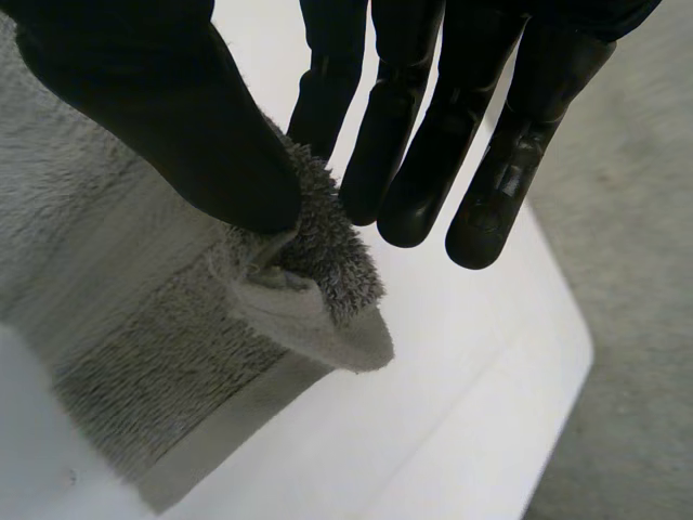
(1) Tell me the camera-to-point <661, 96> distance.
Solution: 0.52 m
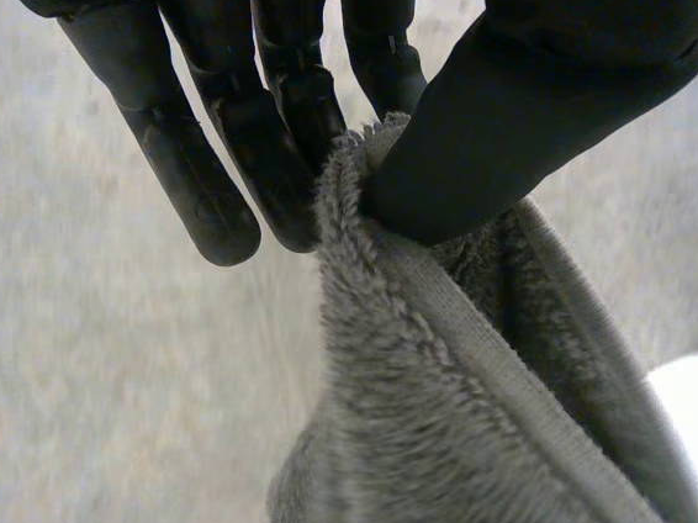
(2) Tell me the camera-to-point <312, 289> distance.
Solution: 0.56 m
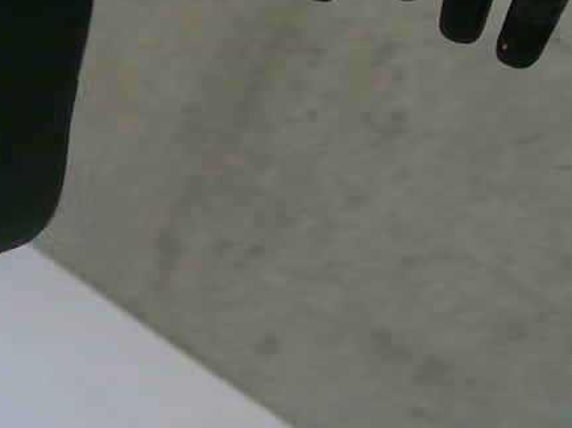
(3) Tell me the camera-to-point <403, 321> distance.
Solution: 0.63 m
